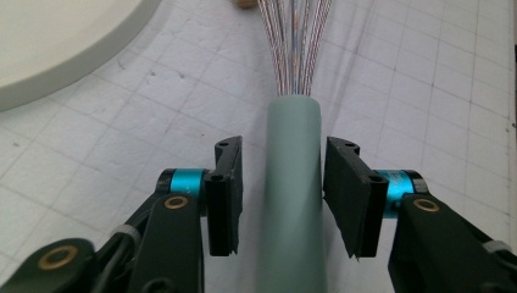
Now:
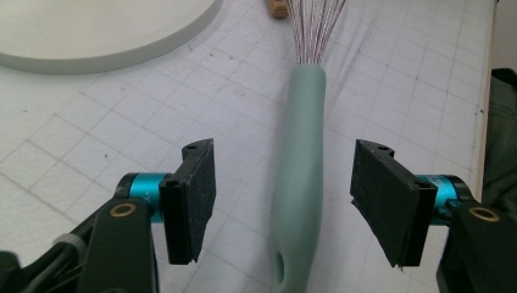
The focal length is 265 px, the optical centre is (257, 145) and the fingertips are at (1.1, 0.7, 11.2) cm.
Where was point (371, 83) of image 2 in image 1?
[376, 98]
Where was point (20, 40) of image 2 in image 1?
out of view
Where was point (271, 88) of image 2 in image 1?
[242, 120]
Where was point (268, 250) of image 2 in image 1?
out of view
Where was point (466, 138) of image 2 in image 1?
[499, 167]
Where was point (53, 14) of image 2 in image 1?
out of view
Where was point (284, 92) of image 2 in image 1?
[261, 126]
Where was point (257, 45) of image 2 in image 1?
[219, 53]
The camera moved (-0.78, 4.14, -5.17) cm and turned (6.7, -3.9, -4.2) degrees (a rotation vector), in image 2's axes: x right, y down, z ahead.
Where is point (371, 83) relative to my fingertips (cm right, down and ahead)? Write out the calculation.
In image 1: (376, 98)
Lens distortion: small
Corrected for the turn = (376, 98) rotated by (-6.7, 3.9, 4.2) degrees = (399, 138)
Shift in y = 138 − 83 = 55 px
Pixels from centre = 138 − 145 = -7 px
Depth = (focal length × move down − pixels from centre × move ahead) / shift = (265 × 4.14 − (-7) × (-5.17)) / 55 = (1097.1 − 36.19) / 55 = 1060.91 / 55 = 19.3 cm
Right of the camera = (x − centre x) × depth / focal length = (371 − 257) × 19.3 / 265 = 8.3 cm
Down from the camera = (y − centre y) × depth / focal length = (83 − 145) × 19.3 / 265 = -4.5 cm
From the fingertips = (right, down, depth) − fingertips = (8.3, -4.5, 19.3) − (1.1, 0.7, 11.2) = (7.2, -5.2, 8.1) cm
Between the fingers? no
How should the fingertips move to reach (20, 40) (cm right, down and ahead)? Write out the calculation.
In image 1: out of view, so can't triangulate
Depth ≈ 16.5 cm
Right of the camera ≈ -14.9 cm
Down from the camera ≈ -6.6 cm
From the fingertips = (right, down, depth) − fingertips = (-14.9, -6.6, 16.5) − (1.1, 0.7, 11.2) = (-16.0, -7.3, 5.3) cm
Between the fingers? no
